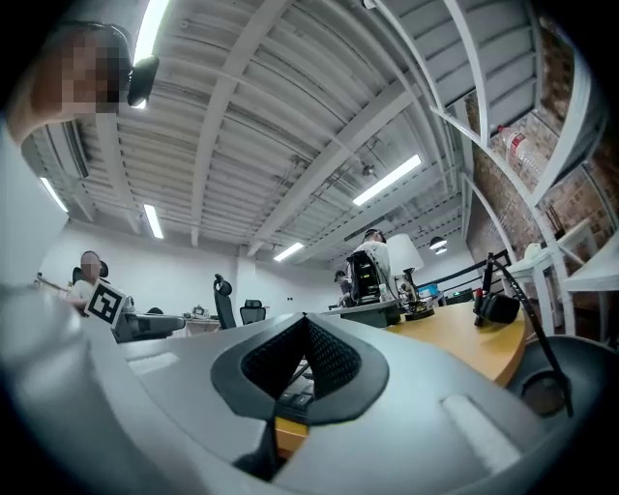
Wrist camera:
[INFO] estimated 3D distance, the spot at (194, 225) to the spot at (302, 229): 2.62 meters.
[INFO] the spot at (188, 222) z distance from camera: 3.09 meters.
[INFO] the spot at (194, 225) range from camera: 2.87 meters.
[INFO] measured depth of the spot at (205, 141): 1.43 meters.
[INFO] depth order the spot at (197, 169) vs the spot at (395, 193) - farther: The spot at (395, 193).
